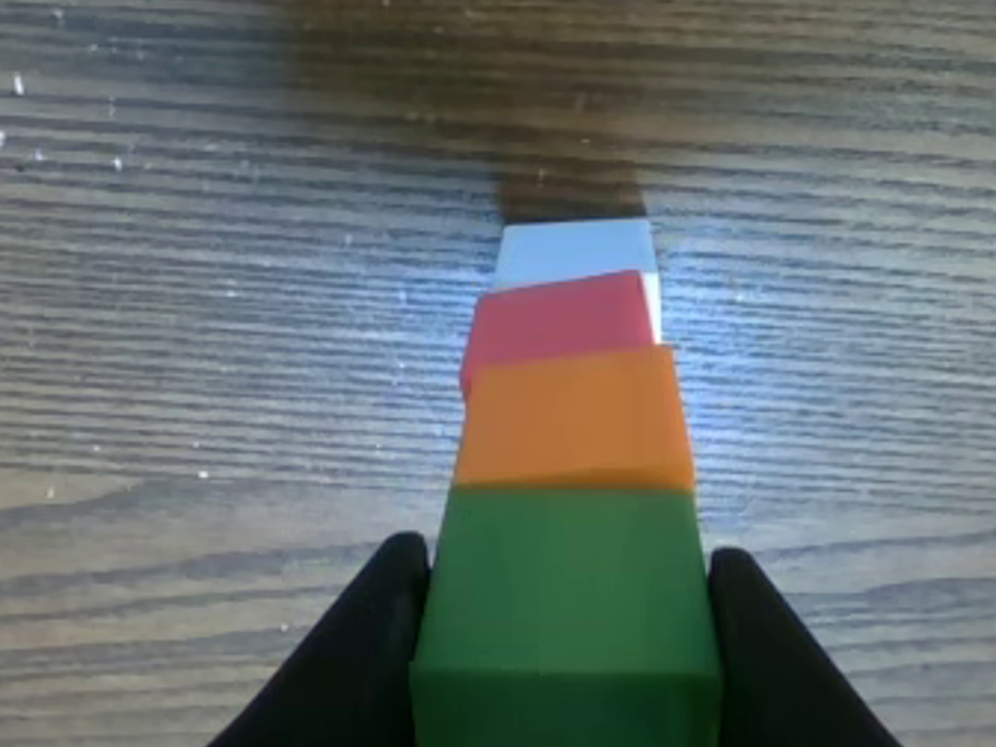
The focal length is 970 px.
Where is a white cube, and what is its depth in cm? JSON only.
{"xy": [582, 247], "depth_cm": 15.9}
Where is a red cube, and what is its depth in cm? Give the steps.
Pixel: (564, 318)
Opposite edges: (469, 345), (647, 299)
Apparent size = sqrt((647 - 469)^2 + (345 - 299)^2) = 184 px
Physical size: about 2.6 cm
Distance from the camera = focal length * physical size / apparent size = 970 * 2.6 / 184 = 13.7 cm
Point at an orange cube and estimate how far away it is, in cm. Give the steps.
Pixel: (567, 419)
Opposite edges: (467, 416), (684, 419)
Apparent size = sqrt((684 - 467)^2 + (419 - 416)^2) = 217 px
Physical size: about 2.5 cm
Distance from the camera = focal length * physical size / apparent size = 970 * 2.5 / 217 = 11.2 cm
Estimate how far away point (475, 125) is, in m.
0.165
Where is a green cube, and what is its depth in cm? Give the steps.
Pixel: (564, 647)
Opposite edges: (416, 658), (718, 658)
Apparent size = 718 - 416 = 302 px
Physical size: about 2.6 cm
Distance from the camera = focal length * physical size / apparent size = 970 * 2.6 / 302 = 8.4 cm
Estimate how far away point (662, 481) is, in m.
0.103
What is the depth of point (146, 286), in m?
0.178
